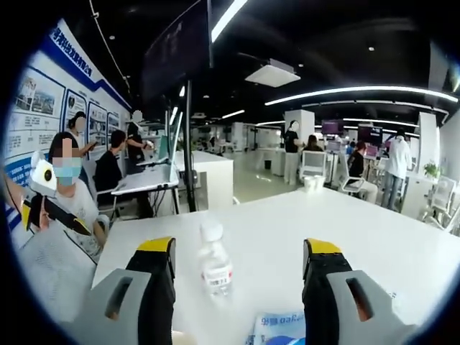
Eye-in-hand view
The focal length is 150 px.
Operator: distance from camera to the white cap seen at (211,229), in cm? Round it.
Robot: Roughly 20 centimetres
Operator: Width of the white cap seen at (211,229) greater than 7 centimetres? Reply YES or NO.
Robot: NO
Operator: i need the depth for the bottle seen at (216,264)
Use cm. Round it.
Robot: Roughly 20 centimetres
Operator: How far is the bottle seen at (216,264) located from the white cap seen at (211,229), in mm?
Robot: Roughly 59 millimetres
